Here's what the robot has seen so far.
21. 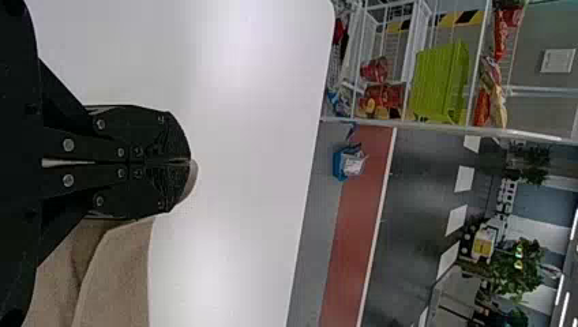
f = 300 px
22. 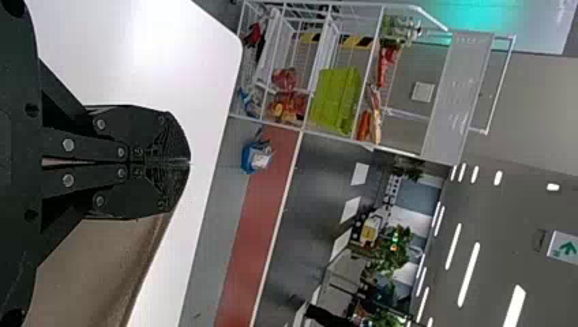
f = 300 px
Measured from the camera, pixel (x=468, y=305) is 508 cm away.
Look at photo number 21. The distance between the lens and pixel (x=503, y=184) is 1117 cm.
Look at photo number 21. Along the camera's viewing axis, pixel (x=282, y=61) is 52 cm out.
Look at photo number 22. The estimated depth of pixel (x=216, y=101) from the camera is 69 cm.
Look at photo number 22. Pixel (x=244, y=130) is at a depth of 230 cm.
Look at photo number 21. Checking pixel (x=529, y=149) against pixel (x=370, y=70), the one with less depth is pixel (x=370, y=70).
